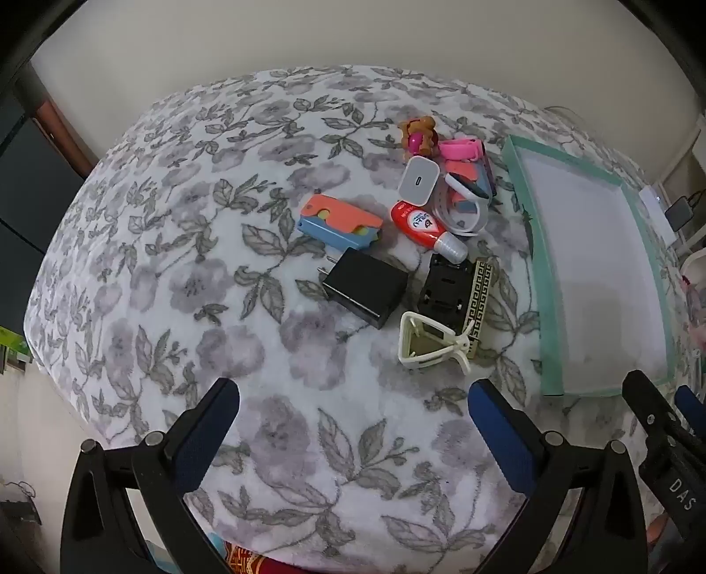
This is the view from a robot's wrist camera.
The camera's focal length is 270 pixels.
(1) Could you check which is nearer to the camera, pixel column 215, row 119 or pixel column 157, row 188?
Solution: pixel column 157, row 188
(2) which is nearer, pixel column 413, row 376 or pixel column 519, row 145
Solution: pixel column 413, row 376
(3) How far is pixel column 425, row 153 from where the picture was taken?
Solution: around 0.224 m
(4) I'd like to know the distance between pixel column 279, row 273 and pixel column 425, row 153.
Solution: around 0.177 m
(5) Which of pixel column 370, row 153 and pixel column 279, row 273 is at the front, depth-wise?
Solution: pixel column 279, row 273
